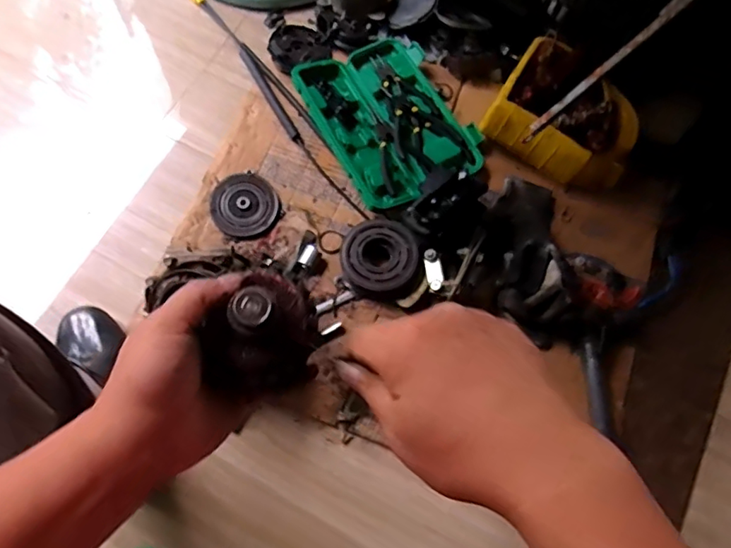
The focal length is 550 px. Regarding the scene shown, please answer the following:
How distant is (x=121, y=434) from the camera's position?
284 millimetres

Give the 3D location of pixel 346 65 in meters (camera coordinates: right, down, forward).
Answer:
(-0.034, -0.364, 0.962)

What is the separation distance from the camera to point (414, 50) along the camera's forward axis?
0.956 meters

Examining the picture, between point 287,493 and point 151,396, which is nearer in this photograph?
point 151,396

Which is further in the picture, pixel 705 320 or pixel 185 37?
pixel 185 37

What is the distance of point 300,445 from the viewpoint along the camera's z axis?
750 millimetres

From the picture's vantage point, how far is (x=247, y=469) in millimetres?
737

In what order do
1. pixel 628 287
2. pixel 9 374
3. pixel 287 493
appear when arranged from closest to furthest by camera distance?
pixel 9 374
pixel 287 493
pixel 628 287

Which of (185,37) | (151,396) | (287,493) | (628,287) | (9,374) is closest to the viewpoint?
(151,396)

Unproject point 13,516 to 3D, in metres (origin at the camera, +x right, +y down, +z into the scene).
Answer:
(-0.172, 0.118, 0.263)

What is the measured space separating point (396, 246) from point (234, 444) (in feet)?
1.172

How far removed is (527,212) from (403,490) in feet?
1.425

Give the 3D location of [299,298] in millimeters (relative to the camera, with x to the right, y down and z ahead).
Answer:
(-42, 15, 350)

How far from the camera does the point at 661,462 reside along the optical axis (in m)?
0.760

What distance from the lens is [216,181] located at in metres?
0.866

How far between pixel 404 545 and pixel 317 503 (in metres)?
0.128

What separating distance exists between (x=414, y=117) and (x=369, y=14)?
227mm

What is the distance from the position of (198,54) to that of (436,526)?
34.65 inches

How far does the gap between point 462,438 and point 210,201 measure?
711 millimetres

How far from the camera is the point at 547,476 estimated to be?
215 millimetres

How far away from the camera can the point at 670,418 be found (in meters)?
0.790

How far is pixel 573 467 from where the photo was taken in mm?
218

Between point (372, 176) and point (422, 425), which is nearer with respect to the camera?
point (422, 425)
